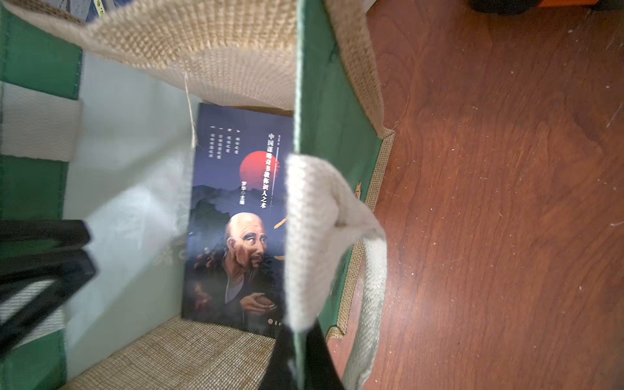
Input: How far away from the viewer does the spot at pixel (106, 44) sit in metres? Format: JSON
Output: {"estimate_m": 0.088}
Input: How far away from the viewer does the spot at pixel (417, 311) sit in metres? Format: JSON
Output: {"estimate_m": 0.256}
Input: How far away from the viewer does the spot at pixel (498, 157) sit in metres? Format: JSON
Output: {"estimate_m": 0.218}
Input: How far away from the viewer does the spot at pixel (556, 275) sit in metres? Format: JSON
Output: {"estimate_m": 0.208}
Input: How far away from the viewer does the spot at pixel (103, 214) sit in metres? Format: JSON
Output: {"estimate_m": 0.201}
Input: How far away from the viewer does the spot at pixel (524, 217) sit in metres? Format: JSON
Output: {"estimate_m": 0.214}
Input: Tell me the distance between the camera and the spot at pixel (151, 188). I need it in metres. Format: JSON
Output: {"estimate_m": 0.232}
